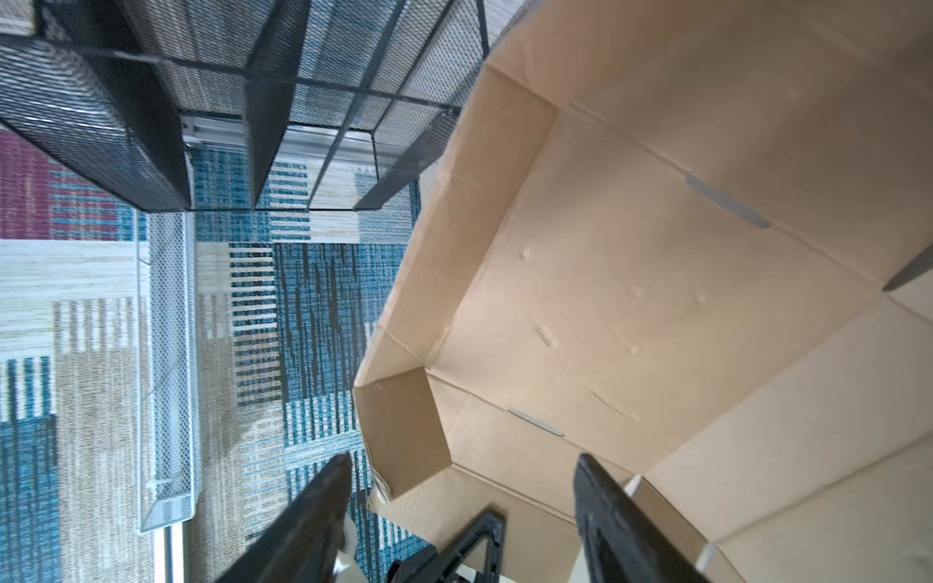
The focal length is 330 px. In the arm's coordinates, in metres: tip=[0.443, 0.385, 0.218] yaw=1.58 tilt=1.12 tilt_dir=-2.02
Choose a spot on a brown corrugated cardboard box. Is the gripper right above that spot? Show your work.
Brown corrugated cardboard box: pixel (675, 217)
Spot straight below the gripper: (742, 375)
Offset right in the picture: about -0.002 m
Offset up in the picture: about 0.076 m
Picture right, in the arm's axes = (cos(yaw), sin(yaw)) = (cos(1.58), sin(1.58)) = (-0.009, 1.000)
Picture up, in the arm's axes = (-sin(yaw), cos(yaw)) = (-1.000, -0.009)
Move = offset right * picture right + offset up * picture up = -0.002 * (-0.009, 1.000) + 0.076 * (-1.000, -0.009) = (-0.076, -0.003) m
New position = tip + move = (0.443, 0.385) + (-0.076, -0.003) = (0.367, 0.382) m
Distance to move = sqrt((-0.076)^2 + (-0.003)^2) = 0.076 m
Lined up (within 0.02 m)? 0.076 >= 0.02, so no
